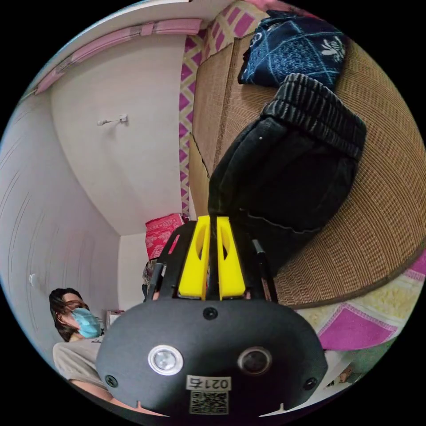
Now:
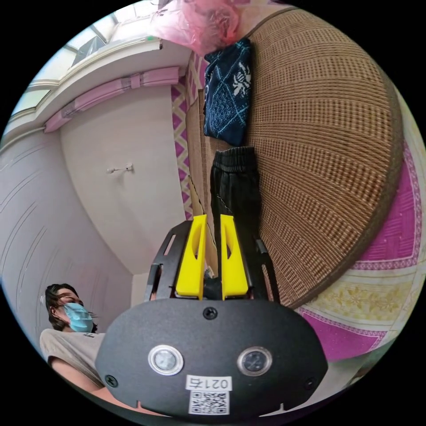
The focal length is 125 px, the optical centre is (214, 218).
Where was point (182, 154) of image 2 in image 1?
[186, 108]
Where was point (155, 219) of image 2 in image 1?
[146, 178]
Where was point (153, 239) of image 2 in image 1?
[143, 200]
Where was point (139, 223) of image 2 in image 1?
[128, 182]
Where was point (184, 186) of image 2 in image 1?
[183, 143]
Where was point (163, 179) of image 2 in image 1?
[161, 134]
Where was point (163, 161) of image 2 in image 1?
[163, 113]
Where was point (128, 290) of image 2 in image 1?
[116, 254]
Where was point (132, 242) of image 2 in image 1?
[120, 203]
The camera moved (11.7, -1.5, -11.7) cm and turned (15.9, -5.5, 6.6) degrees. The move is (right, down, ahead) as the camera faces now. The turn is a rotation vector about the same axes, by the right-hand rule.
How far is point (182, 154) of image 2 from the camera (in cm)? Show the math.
Same point in image 1: (186, 108)
Lens distortion: too large to triangulate
Depth by eye ≈ 155.1 cm
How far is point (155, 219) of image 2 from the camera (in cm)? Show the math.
Same point in image 1: (146, 178)
Lens distortion: too large to triangulate
Depth by eye ≈ 208.3 cm
